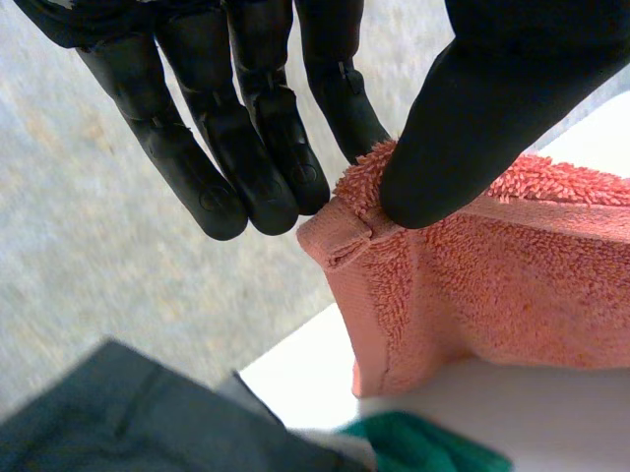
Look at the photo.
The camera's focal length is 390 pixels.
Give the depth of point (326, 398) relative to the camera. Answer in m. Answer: 0.450
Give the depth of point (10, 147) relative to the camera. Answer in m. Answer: 0.479
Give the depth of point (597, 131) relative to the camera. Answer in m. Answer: 0.681
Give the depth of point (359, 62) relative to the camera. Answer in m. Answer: 0.621
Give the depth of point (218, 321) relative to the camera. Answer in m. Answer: 0.588
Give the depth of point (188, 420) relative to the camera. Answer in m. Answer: 0.249
